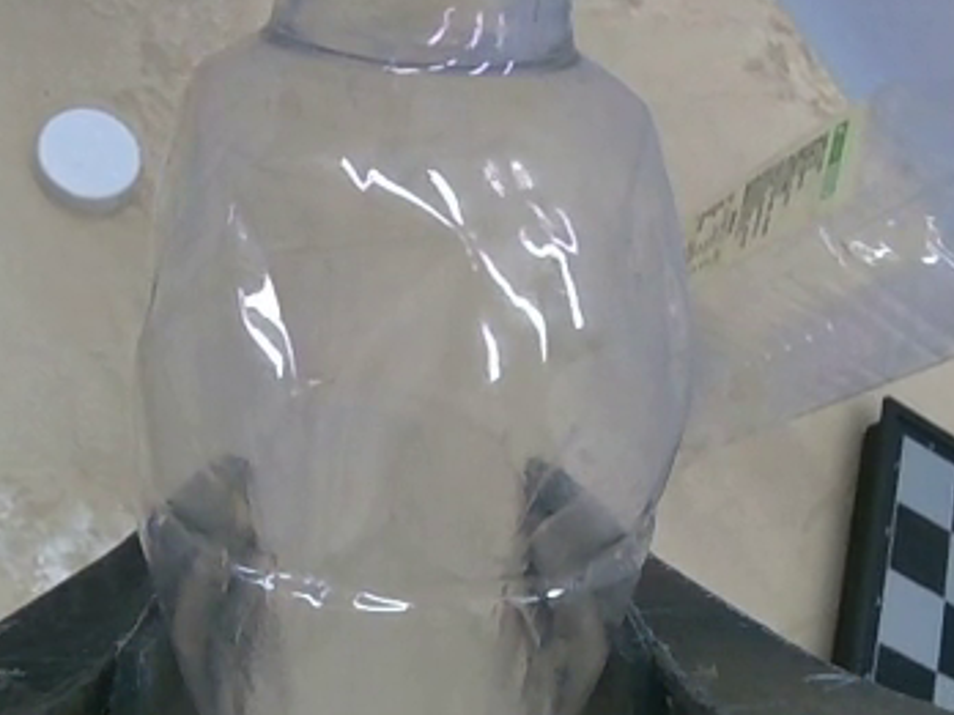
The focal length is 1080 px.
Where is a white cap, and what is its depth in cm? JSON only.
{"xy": [89, 154], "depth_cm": 41.2}
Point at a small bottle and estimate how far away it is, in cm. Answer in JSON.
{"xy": [906, 242], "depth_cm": 34.4}
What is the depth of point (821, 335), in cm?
38.4
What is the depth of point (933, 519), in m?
0.52
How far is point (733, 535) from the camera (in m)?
0.49
